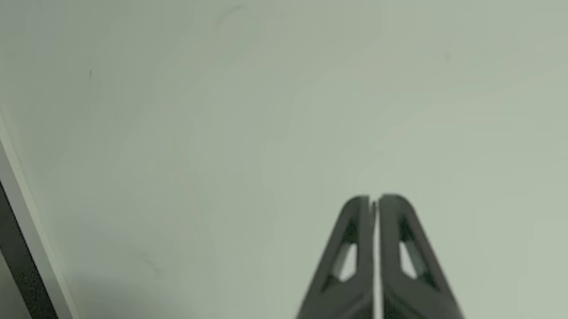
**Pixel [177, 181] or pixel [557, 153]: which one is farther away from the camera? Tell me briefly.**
pixel [177, 181]

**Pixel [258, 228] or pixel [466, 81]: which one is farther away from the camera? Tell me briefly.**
pixel [258, 228]

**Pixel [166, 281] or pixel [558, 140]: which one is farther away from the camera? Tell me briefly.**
pixel [166, 281]

